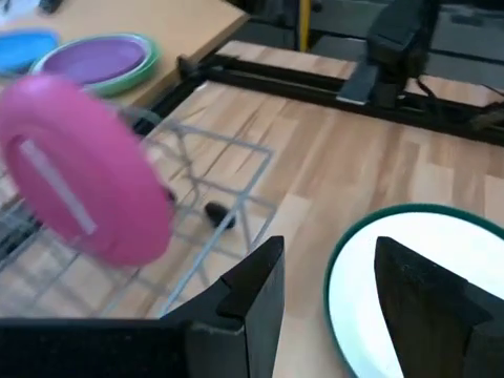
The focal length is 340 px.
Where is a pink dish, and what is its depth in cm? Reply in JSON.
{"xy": [86, 173], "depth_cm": 27.0}
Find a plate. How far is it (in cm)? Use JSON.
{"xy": [475, 252], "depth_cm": 39.6}
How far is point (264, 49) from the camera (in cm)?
77.6
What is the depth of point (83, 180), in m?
0.274
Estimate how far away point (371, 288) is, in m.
0.383
